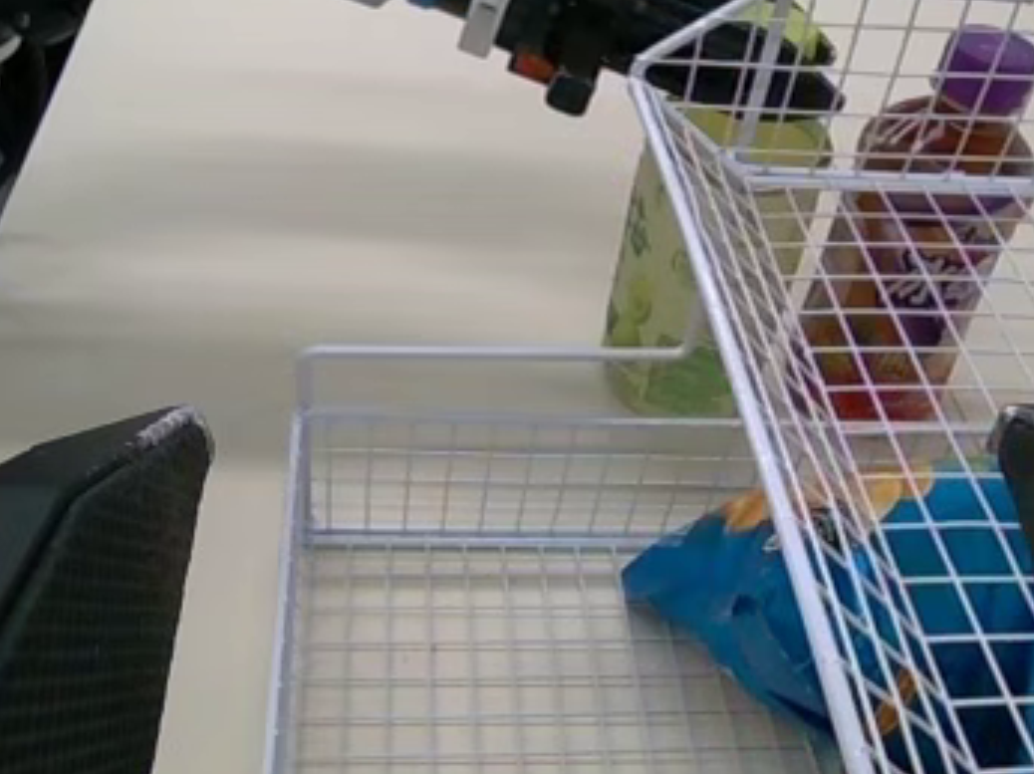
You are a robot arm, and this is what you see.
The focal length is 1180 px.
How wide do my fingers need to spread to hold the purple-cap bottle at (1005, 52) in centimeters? Around 2.6 cm.
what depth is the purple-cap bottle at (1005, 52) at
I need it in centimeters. Around 34.4 cm.
